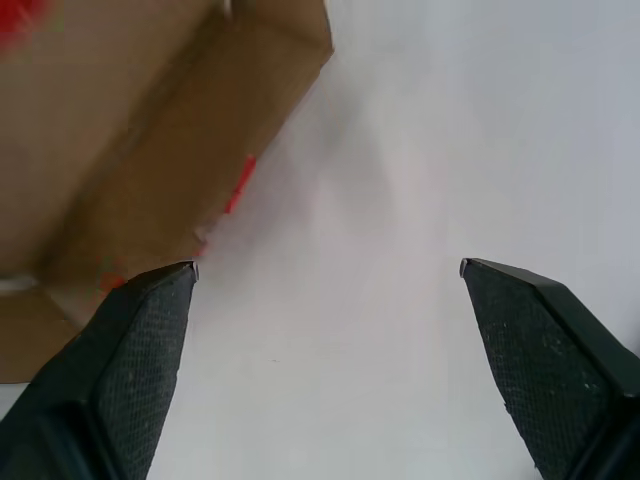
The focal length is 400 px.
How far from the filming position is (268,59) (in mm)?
165

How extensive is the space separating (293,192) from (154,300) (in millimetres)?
97

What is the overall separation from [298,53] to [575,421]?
6.14 inches

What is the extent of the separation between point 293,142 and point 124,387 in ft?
0.407

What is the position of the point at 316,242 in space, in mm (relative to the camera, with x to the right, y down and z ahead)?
(2, 1, 161)

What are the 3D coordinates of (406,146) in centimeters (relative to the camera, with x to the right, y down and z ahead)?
(3.9, -3.8, 16.2)

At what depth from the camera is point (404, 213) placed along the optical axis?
15.9 cm

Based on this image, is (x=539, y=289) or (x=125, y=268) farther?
(x=125, y=268)

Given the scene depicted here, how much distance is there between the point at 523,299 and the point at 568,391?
0.059ft

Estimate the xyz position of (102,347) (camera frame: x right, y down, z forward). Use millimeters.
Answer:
(-32, 17, 60)

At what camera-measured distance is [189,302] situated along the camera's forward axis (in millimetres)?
98

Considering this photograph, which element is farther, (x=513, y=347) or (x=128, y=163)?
(x=128, y=163)

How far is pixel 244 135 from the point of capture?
163mm

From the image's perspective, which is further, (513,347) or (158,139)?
(158,139)

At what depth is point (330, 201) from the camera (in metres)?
0.162

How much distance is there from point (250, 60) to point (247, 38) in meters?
0.010

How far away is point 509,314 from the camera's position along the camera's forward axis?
80mm

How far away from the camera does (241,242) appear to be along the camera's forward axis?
0.161 metres

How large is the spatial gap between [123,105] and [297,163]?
0.072 metres

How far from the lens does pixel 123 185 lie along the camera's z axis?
16.7 centimetres

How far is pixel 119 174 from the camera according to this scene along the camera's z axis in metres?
0.168
